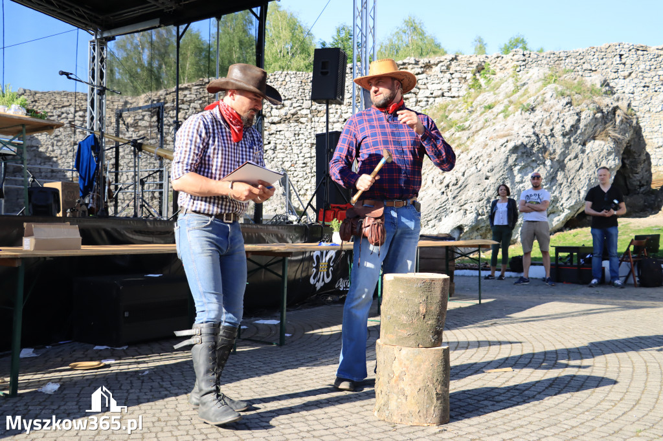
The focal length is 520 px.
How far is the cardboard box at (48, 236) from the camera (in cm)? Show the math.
Edges: (22, 238), (81, 238)
Physical span ≈ 37.4 cm
Span in pixels = 81 - 22 = 59 px
Depth = focal length × physical span / span in pixels = 520 × 37.4 / 59 = 329.6 cm
